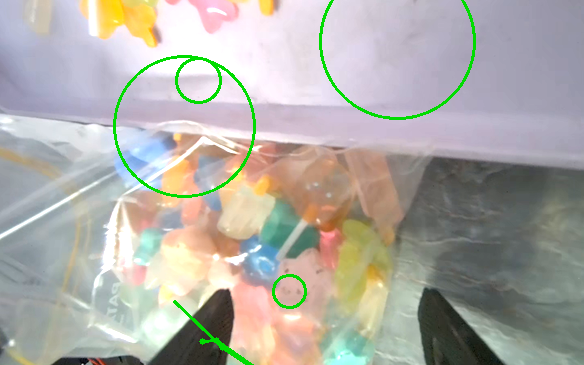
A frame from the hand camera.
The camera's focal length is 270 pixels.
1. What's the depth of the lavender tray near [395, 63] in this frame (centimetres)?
approximately 7.8 cm
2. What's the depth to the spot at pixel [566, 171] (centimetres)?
approximately 6.9 cm
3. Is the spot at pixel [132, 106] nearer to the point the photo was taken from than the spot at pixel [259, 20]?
no
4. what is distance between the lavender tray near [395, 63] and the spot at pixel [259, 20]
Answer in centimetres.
approximately 4.9 cm
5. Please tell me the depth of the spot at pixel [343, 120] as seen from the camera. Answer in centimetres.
approximately 9.4 cm
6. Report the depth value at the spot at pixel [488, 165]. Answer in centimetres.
approximately 7.8 cm
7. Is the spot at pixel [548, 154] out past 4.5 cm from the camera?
yes
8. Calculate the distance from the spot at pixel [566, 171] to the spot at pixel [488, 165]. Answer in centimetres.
approximately 1.9 cm
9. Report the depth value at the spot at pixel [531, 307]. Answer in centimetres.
approximately 8.9 cm
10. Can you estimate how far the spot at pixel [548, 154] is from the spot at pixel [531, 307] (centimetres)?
approximately 5.2 cm
